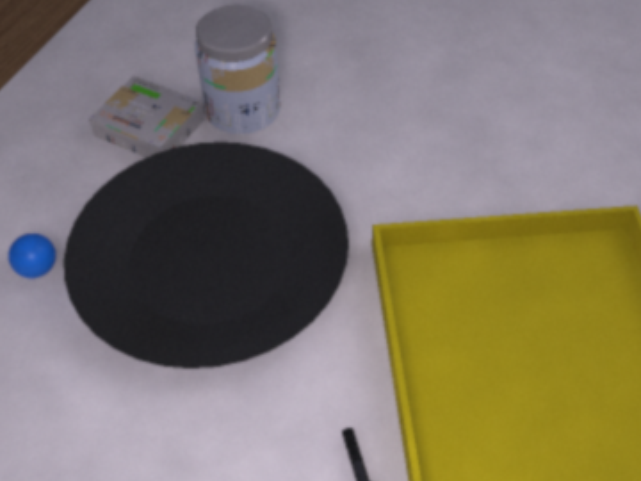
The picture puts point (362, 75) at a depth of 872mm.
The distance between the camera and the jar at (237, 68) comes out to 745mm.
The range from the camera to the box at (146, 118) is 797mm.
The estimated depth of point (104, 401) from the camera is 637mm.
Judging by eye, point (419, 122) is 826mm from the camera.
The estimated depth of point (102, 337) from the camera is 645mm.
The distance from the camera to point (472, 353) is 656mm.
The distance between the lens and point (97, 296) is 679mm.
